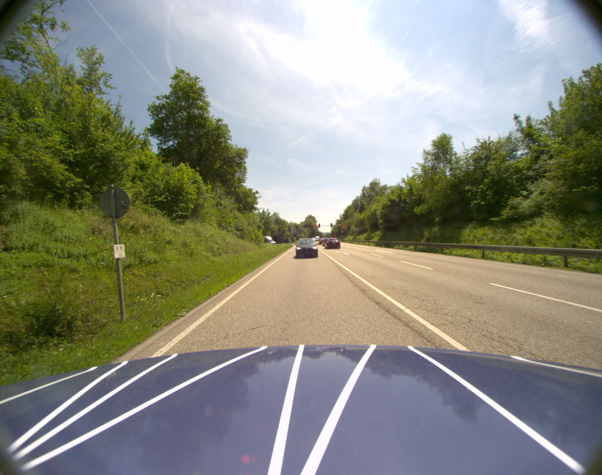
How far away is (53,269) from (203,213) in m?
11.5

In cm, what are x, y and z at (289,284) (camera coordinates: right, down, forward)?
(-46, 160, 758)

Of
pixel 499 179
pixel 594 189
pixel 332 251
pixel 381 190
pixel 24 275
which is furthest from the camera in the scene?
pixel 381 190

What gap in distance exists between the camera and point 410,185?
27035mm

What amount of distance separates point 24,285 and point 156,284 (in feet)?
8.01

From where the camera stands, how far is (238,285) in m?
7.65

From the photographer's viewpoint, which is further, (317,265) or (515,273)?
(317,265)

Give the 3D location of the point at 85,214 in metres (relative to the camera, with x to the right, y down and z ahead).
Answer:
(-7.06, -0.82, 6.89)

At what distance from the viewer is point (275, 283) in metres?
7.82

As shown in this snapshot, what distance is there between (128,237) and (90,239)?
1274mm

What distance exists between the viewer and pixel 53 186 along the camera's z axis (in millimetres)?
5953

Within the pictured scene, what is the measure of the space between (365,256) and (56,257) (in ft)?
51.6

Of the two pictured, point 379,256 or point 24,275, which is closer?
point 24,275

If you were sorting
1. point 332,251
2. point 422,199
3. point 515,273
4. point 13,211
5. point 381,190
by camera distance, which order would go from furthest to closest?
point 381,190 → point 422,199 → point 332,251 → point 515,273 → point 13,211

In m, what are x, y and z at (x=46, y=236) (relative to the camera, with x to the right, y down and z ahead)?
(-5.95, -0.08, 4.92)

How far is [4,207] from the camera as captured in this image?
16.1 feet

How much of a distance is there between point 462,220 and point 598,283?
14.6 m

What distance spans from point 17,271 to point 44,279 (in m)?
0.37

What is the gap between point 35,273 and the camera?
415 centimetres

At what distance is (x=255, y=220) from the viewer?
31155 mm

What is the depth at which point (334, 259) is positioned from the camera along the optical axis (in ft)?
49.8

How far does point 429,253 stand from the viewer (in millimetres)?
17939

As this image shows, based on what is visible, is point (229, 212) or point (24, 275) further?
point (229, 212)
